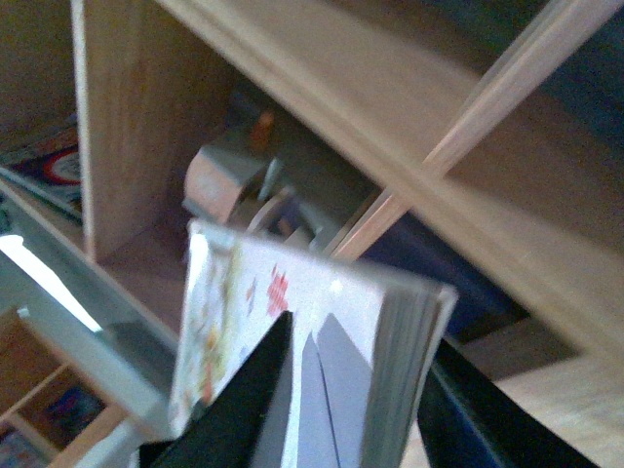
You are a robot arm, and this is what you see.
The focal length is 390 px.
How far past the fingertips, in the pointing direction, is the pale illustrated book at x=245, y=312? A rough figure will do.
51 mm

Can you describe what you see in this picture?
A dark gripper holds a pale, book-like object with colourful pictures in front of tilted wooden shelves, with a few blurry items on them.

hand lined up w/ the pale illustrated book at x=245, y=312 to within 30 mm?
Nope

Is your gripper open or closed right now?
Partly closed, around an object

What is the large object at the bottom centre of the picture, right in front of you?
It looks like a thin white book with colourful pictures and red markings on its cover.

